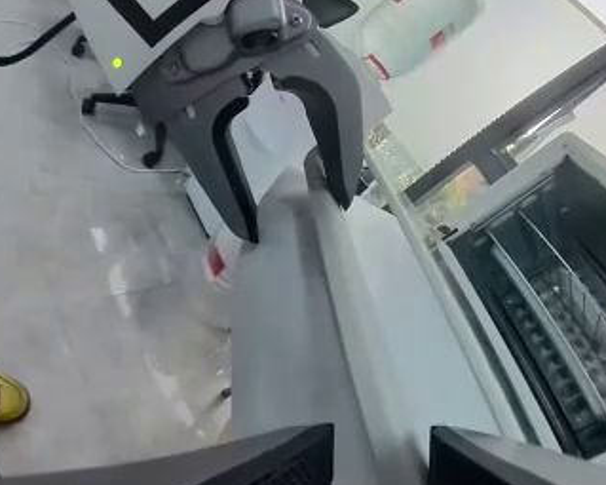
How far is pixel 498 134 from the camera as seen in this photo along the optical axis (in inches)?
39.37

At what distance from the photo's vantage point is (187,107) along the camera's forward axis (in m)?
0.16

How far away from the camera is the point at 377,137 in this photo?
1.41 metres

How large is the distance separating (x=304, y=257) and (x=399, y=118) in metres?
1.39

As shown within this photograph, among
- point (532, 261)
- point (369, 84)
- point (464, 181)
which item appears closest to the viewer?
point (532, 261)

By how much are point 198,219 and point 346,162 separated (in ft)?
3.46

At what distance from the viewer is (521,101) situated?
95.4cm

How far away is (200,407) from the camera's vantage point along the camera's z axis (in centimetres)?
66.2

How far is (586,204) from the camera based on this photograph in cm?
27.5

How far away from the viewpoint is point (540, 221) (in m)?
0.34

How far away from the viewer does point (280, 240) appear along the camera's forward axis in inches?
7.81

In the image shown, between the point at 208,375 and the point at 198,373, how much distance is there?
0.03m

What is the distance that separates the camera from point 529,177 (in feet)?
0.98

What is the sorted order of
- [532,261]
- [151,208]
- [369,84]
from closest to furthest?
[532,261]
[369,84]
[151,208]

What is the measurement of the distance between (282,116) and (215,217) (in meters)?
0.43

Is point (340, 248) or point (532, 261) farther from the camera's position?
point (532, 261)

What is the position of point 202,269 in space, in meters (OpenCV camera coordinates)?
(-0.281, 0.069, 0.816)

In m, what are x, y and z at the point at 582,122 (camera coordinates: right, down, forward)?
(1.217, -0.620, 0.909)

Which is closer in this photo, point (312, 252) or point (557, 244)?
point (312, 252)

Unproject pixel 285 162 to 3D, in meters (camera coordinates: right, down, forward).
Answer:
(-0.059, -0.258, 0.957)

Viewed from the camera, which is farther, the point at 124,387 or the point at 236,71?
the point at 124,387

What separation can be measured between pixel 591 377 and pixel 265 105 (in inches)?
44.56

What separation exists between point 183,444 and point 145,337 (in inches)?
10.97
